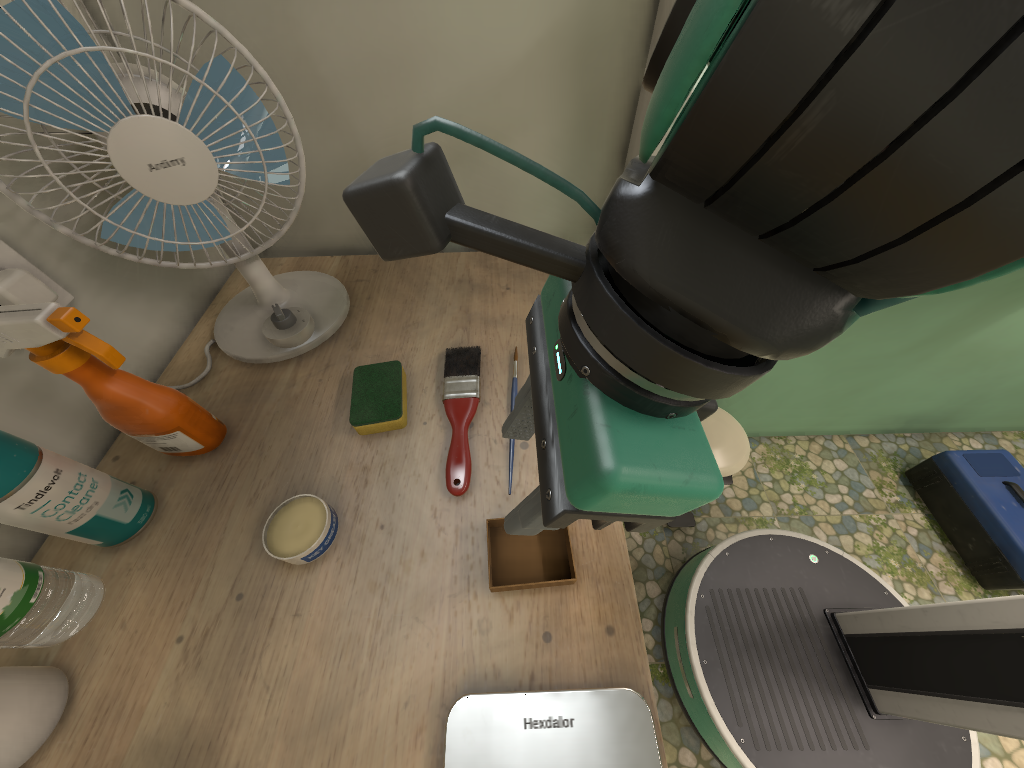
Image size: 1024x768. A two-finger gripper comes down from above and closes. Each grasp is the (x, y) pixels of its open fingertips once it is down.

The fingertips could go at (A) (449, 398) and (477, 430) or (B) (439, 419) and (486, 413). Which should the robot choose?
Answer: B

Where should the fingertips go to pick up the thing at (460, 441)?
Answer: [[438, 415], [487, 412]]

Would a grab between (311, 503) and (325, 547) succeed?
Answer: No

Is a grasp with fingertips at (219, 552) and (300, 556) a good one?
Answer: No

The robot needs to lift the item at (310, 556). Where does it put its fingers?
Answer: [[277, 571], [333, 495]]

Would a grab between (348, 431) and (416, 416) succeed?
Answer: Yes

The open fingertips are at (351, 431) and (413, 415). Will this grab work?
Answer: Yes

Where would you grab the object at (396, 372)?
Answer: [[350, 428], [413, 395]]

